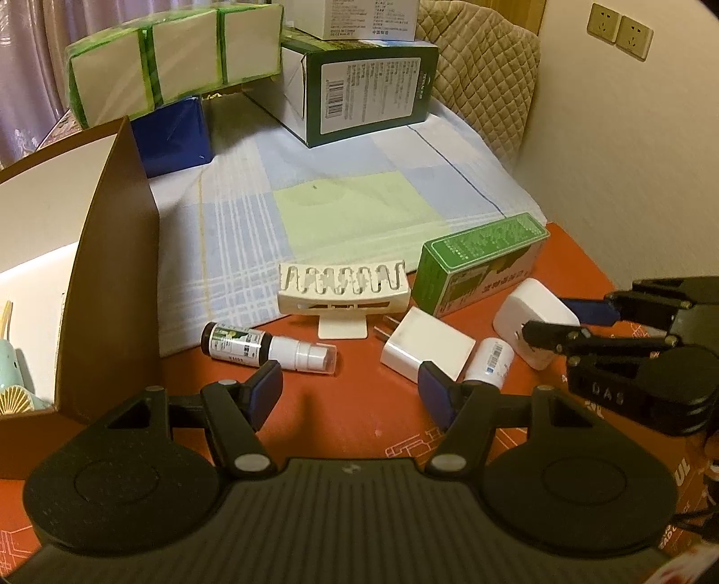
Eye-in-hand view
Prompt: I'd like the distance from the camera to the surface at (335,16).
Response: 304 millimetres

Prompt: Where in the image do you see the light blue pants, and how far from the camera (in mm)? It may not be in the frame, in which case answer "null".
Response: null

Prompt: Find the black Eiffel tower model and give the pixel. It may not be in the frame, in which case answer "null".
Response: null

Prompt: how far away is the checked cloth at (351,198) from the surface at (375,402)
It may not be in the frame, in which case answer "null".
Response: 204 millimetres

